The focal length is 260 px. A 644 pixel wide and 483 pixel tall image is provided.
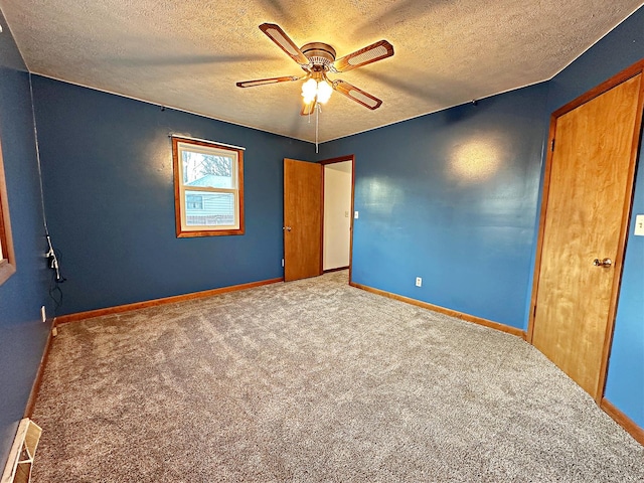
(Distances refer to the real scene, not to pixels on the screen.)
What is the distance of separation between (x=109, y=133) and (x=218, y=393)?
9.50ft

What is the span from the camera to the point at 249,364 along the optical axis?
2.04m

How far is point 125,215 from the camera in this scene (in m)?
3.00

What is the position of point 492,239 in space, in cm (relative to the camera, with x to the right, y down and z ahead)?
(180, -2, 279)

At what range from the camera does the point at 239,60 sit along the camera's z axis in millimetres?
2115

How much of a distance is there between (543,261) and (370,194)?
7.12 ft

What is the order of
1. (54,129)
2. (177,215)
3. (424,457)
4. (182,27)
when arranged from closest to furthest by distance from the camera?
(424,457) → (182,27) → (54,129) → (177,215)

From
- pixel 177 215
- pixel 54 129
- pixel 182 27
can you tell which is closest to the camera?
pixel 182 27

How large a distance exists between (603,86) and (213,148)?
12.4 ft

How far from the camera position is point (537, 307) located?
2400 mm

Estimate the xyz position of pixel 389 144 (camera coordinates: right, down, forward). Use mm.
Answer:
(929, -1329, 3617)

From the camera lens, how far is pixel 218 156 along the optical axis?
3.66 metres

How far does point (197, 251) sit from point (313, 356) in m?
2.28

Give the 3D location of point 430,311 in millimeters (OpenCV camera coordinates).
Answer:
(1319, 853, 3225)

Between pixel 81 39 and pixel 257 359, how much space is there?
2.68 metres

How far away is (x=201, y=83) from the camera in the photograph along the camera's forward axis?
8.26 ft

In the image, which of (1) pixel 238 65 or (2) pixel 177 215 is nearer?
(1) pixel 238 65

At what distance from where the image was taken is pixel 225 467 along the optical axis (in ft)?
4.02

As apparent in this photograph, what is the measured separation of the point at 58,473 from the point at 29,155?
90.8 inches

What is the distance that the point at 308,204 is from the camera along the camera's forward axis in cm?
463

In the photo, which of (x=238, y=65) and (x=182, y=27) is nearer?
(x=182, y=27)

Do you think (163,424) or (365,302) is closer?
(163,424)

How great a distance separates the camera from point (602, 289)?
1719 mm
